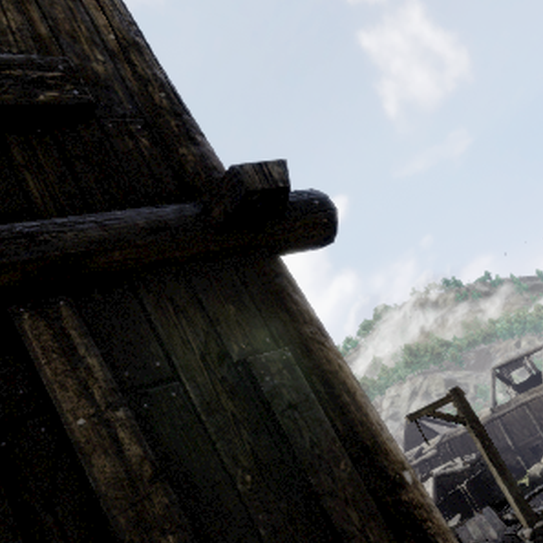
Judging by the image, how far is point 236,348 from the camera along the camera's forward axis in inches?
93.8

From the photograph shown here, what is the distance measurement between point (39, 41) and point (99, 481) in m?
2.18

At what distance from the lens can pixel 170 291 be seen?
241 cm

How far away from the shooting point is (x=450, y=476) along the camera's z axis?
34550 millimetres

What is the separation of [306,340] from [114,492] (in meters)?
1.07

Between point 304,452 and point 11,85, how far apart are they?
6.52ft

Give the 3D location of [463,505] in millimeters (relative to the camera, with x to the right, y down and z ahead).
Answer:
(11621, 14410, 33946)

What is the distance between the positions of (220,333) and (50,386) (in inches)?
28.2

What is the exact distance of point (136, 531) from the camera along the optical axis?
1762 millimetres

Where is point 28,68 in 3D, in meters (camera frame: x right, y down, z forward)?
(-1.08, -0.87, 2.74)

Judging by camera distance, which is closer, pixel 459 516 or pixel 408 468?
pixel 408 468

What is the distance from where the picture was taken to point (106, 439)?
189cm

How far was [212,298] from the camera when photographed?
8.12 feet

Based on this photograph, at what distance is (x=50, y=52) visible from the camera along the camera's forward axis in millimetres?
2960

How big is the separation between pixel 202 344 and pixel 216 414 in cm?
30

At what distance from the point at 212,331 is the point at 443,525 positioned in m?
1.25

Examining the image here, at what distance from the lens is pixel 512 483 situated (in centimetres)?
1313

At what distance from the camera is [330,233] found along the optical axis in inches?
116

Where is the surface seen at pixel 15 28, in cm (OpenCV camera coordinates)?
(-119, -109, 289)
